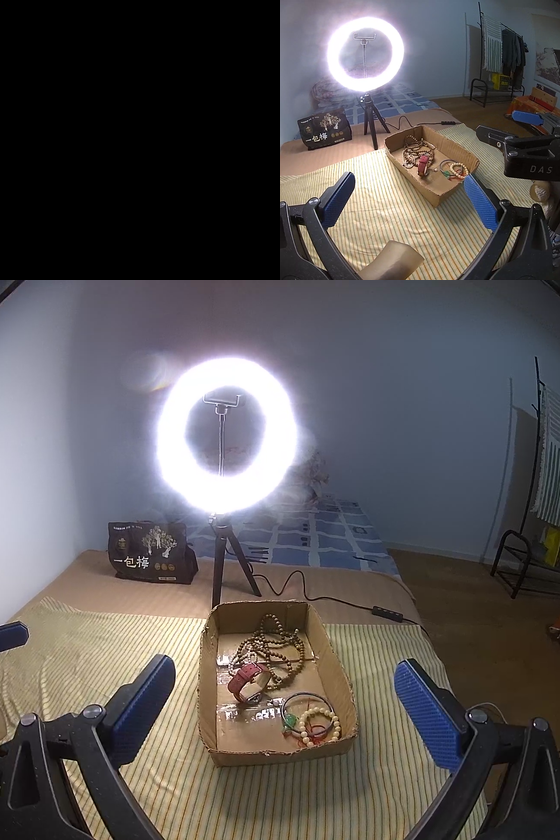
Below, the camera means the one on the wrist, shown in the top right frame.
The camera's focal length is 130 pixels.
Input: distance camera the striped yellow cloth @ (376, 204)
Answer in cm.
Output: 29.4 cm, roughly.
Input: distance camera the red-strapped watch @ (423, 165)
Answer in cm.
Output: 34.5 cm, roughly.
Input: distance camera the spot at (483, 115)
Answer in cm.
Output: 157.9 cm, roughly.
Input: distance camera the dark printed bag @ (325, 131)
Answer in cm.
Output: 46.2 cm, roughly.
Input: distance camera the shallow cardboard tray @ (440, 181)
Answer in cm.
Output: 35.5 cm, roughly.
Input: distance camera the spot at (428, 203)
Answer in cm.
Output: 30.7 cm, roughly.
